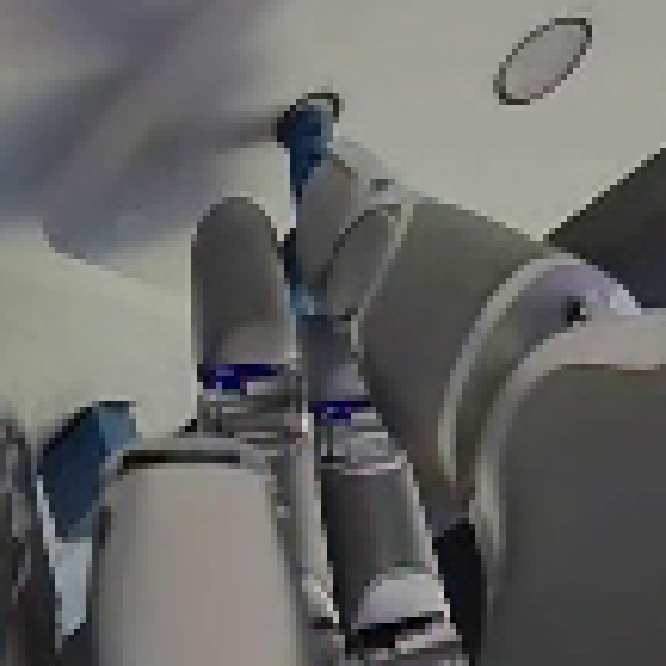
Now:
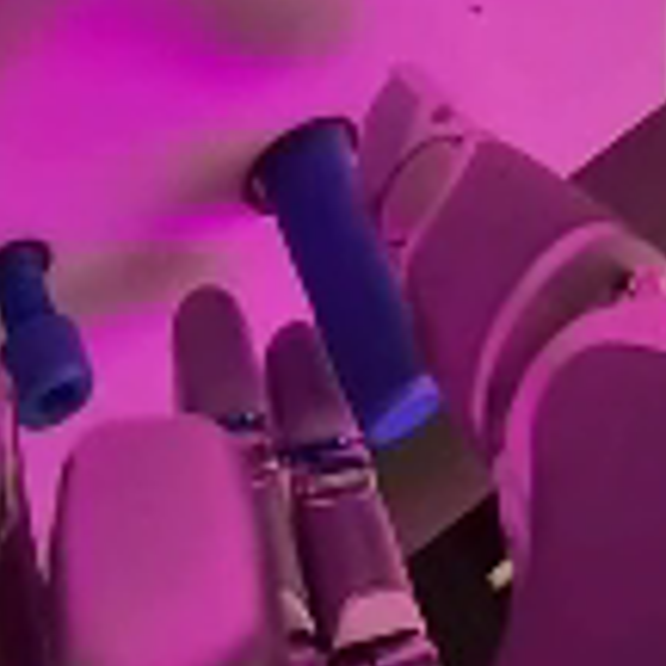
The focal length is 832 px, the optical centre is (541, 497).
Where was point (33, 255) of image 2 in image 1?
[327, 106]
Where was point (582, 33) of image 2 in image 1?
out of view
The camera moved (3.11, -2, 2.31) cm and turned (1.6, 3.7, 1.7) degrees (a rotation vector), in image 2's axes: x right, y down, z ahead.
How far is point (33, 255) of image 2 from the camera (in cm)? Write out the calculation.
Same point in image 1: (327, 106)
Lens distortion: too large to triangulate
Depth ~ 10.6 cm
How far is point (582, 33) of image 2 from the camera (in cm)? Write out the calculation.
Same point in image 1: out of view, so can't triangulate
Depth ~ 17.2 cm
